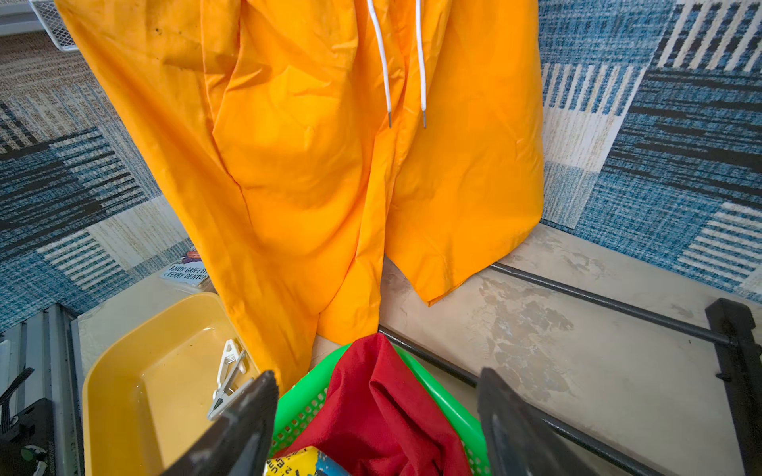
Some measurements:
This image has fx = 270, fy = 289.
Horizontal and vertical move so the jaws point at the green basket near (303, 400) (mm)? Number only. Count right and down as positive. [-72, 157]
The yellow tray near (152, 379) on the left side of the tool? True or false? true
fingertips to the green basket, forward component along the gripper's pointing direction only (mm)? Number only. 99
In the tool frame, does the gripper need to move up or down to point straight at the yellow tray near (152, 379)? down
